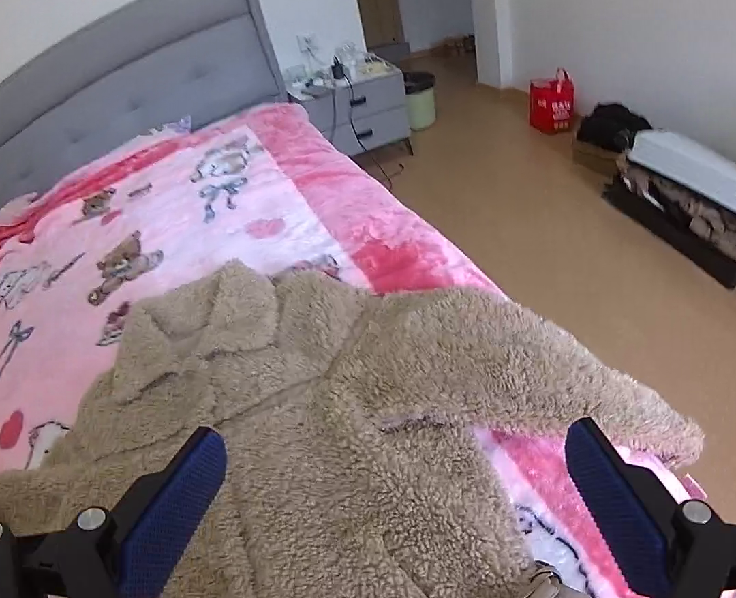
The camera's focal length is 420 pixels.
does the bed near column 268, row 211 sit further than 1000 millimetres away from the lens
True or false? false
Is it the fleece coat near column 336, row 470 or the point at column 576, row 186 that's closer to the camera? the fleece coat near column 336, row 470
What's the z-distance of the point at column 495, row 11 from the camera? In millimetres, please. 2025 millimetres
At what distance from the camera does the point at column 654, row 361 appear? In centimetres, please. 92.7 centimetres
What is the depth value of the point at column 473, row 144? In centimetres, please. 191.2 centimetres
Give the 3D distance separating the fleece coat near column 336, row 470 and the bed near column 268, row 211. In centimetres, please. 61.0 centimetres
